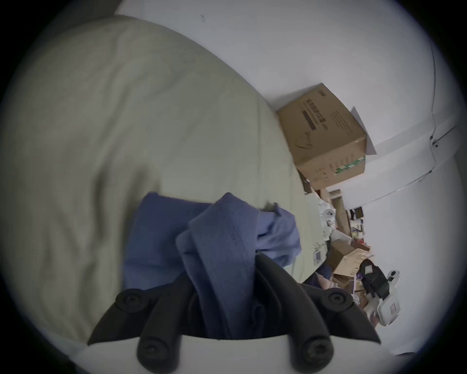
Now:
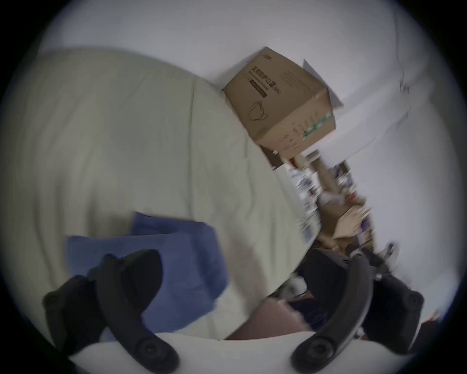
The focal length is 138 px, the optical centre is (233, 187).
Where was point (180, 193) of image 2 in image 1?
[252, 187]
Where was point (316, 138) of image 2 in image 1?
[344, 177]
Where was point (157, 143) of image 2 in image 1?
[239, 140]
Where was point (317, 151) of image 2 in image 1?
[339, 190]
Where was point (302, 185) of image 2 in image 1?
[325, 215]
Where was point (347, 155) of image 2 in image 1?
[366, 201]
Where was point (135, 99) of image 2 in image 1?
[222, 96]
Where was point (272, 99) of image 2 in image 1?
[319, 133]
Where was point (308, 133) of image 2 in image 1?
[340, 171]
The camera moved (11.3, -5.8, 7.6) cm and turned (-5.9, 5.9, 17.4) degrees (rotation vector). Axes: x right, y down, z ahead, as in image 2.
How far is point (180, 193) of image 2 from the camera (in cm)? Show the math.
In image 1: (252, 187)
Lens distortion: small
Without the rotation = (252, 187) rotated by (5.9, -5.9, -17.4) degrees = (235, 169)
Disparity in x = 235 − 180 = 55 px
Pixels from centre = 235 − 233 = 2 px
Depth = (focal length × move right − pixels from centre × move ahead) / disparity = (138 × 11.3 − 2 × 7.6) / 55 = (1559.4 − 15.2) / 55 = 1544.2 / 55 = 28.1 cm
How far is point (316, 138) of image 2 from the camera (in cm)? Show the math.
In image 1: (344, 177)
Lens distortion: too large to triangulate
Depth ≈ 87.4 cm
